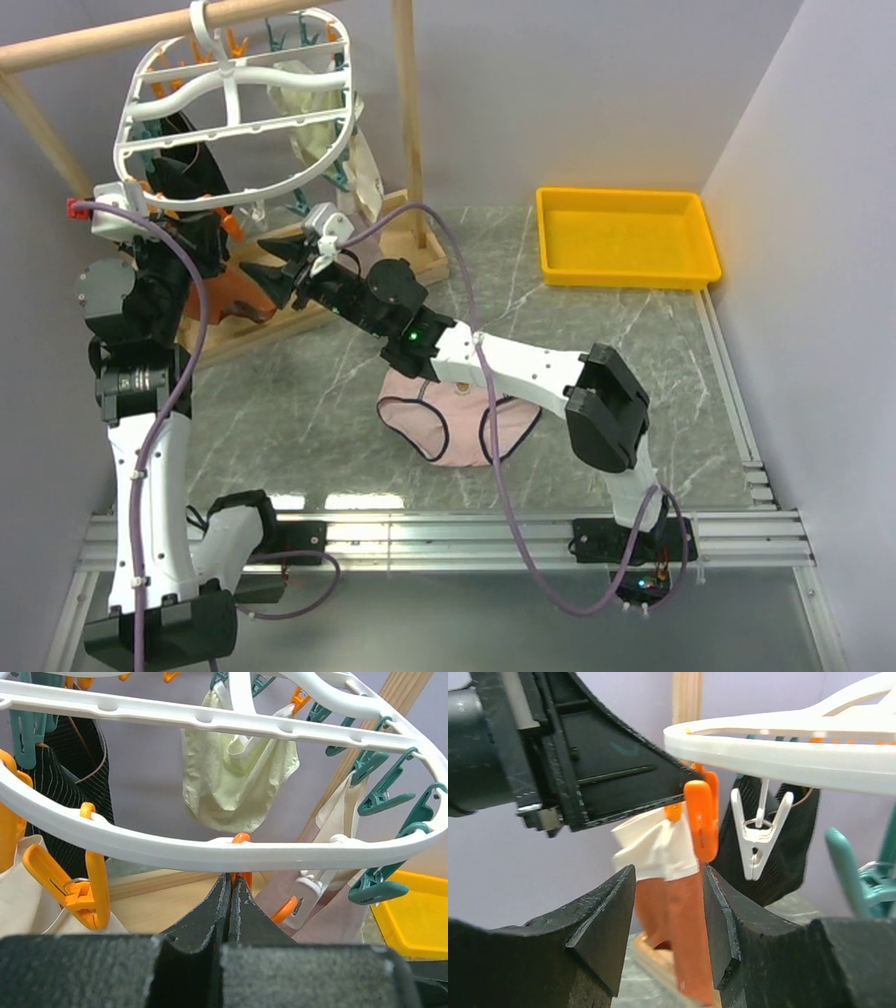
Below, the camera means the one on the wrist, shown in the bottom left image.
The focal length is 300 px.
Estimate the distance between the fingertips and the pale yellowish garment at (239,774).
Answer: 390mm in a straight line.
